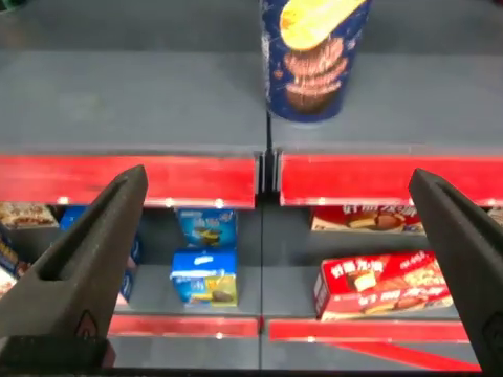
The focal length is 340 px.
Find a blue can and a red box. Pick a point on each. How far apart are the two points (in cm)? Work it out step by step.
Blue can: pixel (312, 27), depth ≈ 21.8 cm
Red box: pixel (375, 284), depth ≈ 51.2 cm
Offset across the image ≈ 28.7 cm
Depth offset = 51.2 − 21.8 = 29.4 cm
Straight-line distance = √(offset across the image² + depth offset²) = √(28.7² + 29.4²) = 41.1 cm
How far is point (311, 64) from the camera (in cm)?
23.9
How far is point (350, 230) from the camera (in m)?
0.674
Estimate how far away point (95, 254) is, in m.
0.081
